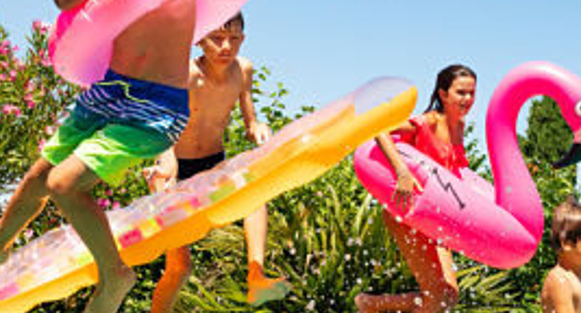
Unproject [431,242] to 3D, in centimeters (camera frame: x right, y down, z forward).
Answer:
(99, 60, 737)

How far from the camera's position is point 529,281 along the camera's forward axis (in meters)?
10.9

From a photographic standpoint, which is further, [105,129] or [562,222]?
[562,222]

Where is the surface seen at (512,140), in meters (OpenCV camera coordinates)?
(1.49, -0.11, 7.03)

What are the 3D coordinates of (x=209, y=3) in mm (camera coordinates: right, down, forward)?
(-314, -613, 4365)

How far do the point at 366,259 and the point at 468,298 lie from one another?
3.39 feet

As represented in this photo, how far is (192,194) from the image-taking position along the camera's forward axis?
5.21 m

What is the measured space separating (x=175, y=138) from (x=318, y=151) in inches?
37.5

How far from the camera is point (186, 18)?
4.34 m

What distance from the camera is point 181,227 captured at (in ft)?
17.2

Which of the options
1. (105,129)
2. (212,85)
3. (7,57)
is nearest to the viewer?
(105,129)

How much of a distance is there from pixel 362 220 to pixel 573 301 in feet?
14.5

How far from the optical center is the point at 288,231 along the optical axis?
9.62 meters

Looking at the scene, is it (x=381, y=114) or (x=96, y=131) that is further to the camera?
(x=381, y=114)

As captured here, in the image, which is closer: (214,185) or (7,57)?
(214,185)

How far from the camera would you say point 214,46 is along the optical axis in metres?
6.11

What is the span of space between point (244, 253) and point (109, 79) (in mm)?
5608

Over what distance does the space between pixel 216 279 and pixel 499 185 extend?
166 inches

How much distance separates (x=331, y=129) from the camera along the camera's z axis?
16.8ft

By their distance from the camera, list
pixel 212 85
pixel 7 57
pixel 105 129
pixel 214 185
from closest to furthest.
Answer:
pixel 105 129 < pixel 214 185 < pixel 212 85 < pixel 7 57

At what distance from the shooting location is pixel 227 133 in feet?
36.3

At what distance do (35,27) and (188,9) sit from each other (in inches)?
283

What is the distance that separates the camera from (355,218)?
9.56 meters
